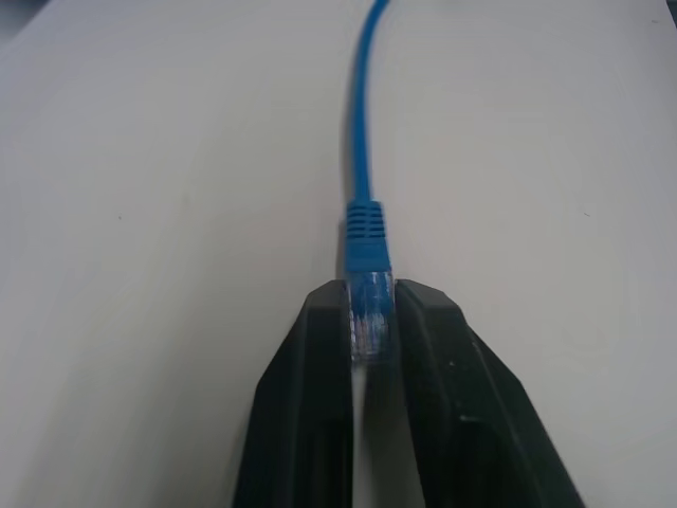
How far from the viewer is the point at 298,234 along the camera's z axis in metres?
0.112

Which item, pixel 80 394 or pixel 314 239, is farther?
pixel 314 239

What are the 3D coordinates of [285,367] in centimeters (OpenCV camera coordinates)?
(-0.9, 1.9, 6.9)

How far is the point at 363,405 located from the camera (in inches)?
3.46

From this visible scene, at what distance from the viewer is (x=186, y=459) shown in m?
0.083

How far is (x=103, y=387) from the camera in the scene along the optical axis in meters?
0.091

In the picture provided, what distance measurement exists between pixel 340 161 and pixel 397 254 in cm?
3.3

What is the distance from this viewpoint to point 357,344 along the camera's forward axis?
90 millimetres

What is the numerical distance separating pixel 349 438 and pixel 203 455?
4.0cm

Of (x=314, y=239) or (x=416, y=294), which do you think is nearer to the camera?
(x=416, y=294)

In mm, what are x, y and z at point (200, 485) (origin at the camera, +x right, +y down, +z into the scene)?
(-27, 45, 81)

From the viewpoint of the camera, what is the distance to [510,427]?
6.0 cm

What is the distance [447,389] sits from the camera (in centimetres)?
6.3

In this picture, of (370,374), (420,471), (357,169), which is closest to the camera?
(420,471)

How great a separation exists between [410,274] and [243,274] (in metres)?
0.043

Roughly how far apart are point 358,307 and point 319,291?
0.033ft

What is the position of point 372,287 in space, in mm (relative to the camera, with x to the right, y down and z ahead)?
(8, 7, 94)

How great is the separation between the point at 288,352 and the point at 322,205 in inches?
2.12

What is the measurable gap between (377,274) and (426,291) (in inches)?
0.51

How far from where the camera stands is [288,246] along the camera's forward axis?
0.110 meters

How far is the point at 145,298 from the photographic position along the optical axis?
0.101 metres

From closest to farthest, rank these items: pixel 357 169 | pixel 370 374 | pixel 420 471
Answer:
pixel 420 471 → pixel 370 374 → pixel 357 169

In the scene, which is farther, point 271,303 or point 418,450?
point 271,303
